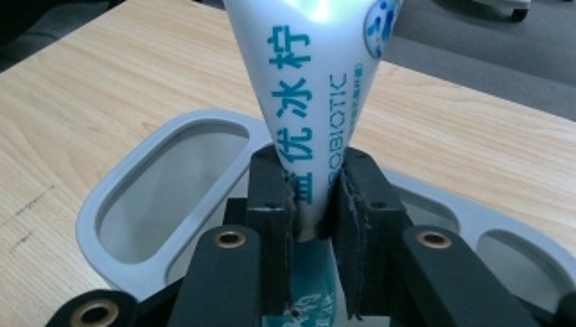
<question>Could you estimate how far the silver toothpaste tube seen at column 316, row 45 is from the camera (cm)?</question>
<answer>7.0 cm</answer>
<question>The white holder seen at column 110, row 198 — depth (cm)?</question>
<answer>13.1 cm</answer>
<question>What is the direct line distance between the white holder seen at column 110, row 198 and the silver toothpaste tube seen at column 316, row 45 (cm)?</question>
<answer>9.6 cm</answer>
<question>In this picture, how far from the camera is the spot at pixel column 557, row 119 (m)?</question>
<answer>0.331 m</answer>
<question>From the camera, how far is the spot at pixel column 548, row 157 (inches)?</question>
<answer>11.9 in</answer>
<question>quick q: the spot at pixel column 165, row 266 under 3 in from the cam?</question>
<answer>no</answer>
